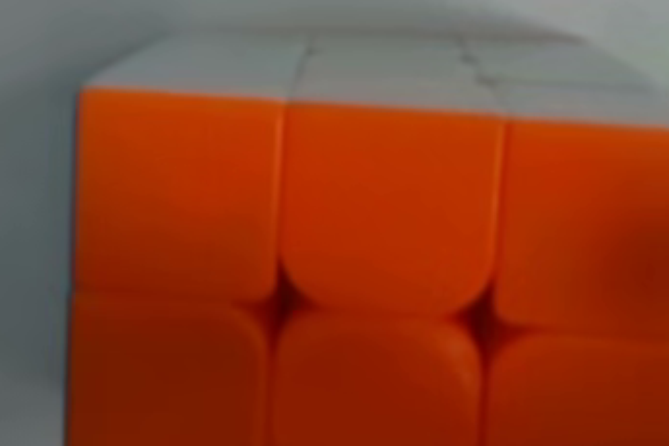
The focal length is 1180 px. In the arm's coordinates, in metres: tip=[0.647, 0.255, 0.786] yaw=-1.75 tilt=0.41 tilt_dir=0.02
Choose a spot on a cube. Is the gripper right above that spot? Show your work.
Cube: pixel (394, 276)
Spot straight below the gripper: (334, 370)
Gap right in the image ~ 0.007 m
Gap up in the image ~ 0.013 m
Image right, in the arm's axes = (cos(yaw), sin(yaw)) = (cos(-1.75), sin(-1.75)) = (-0.178, -0.984)
Image up, in the arm's axes = (-sin(yaw), cos(yaw)) = (0.984, -0.178)
Move = gap right * image right + gap up * image up = 0.007 * (-0.178, -0.984) + 0.013 * (0.984, -0.178) = (0.012, -0.009) m
Target = tip + move = (0.647, 0.255) + (0.012, -0.009) = (0.659, 0.246) m
Length of the move = sqrt(0.012**2 + (-0.009)**2) = 0.015 m
Lined up (within 0.02 m)? 0.015 < 0.02, so yes
